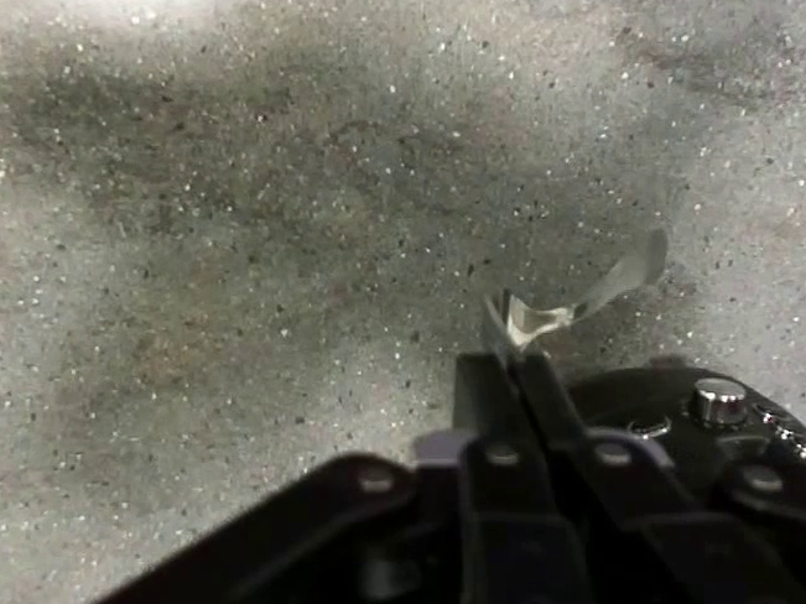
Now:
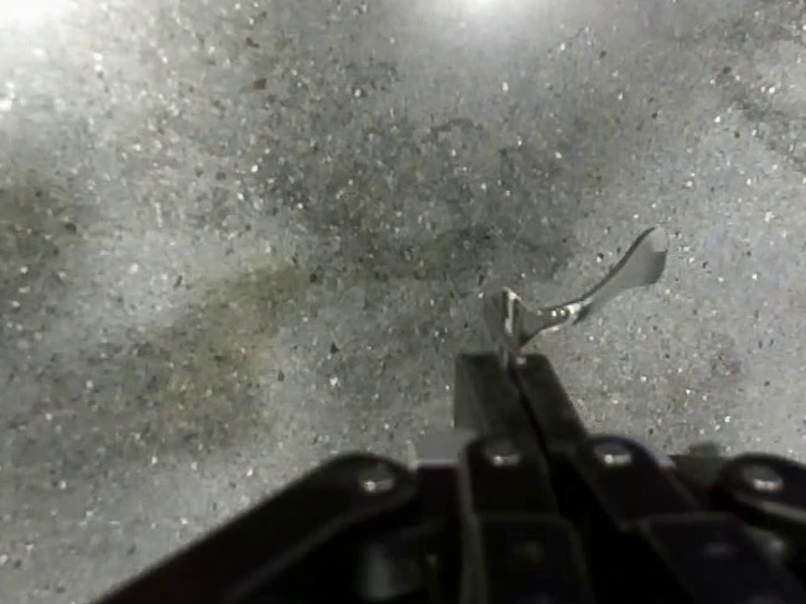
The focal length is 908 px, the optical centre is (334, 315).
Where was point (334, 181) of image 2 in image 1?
[254, 186]
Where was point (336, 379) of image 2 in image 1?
[286, 330]
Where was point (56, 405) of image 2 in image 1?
[77, 364]
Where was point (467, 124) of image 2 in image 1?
[362, 124]
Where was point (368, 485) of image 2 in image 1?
on the gripper
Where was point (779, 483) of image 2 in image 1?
on the gripper
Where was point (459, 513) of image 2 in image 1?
on the gripper
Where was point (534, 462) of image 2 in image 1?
on the gripper
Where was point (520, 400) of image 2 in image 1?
on the gripper
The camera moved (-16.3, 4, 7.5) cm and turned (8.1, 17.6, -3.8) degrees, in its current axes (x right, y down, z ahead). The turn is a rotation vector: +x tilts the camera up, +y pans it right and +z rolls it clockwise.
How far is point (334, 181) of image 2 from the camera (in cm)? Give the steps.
Match in image 1: (254, 186)
Lens distortion: small
Corrected for the turn = (254, 186) rotated by (-8.1, -17.6, 3.8) degrees = (-37, 296)
Parallax in x = -37 - 334 = -371 px
Pixels from centre = -37 - 334 = -371 px
Depth = (focal length * move right - pixels from centre * move ahead) / parallax = (908 * (-16.3) - (-371) * 7.5) / (-371) = (-14800.4 - (-2782.5)) / (-371) = -12017.9 / (-371) = 32.4 cm
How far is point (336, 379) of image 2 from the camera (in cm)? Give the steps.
Match in image 1: (286, 330)
Lens distortion: small
Corrected for the turn = (286, 330) rotated by (-8.1, -17.6, 3.8) degrees = (-16, 453)
Parallax in x = -16 - 336 = -352 px
Pixels from centre = -16 - 334 = -350 px
Depth = (focal length * move right - pixels from centre * move ahead) / parallax = (908 * (-16.3) - (-350) * 7.5) / (-352) = (-14800.4 - (-2625)) / (-352) = -12175.4 / (-352) = 34.6 cm
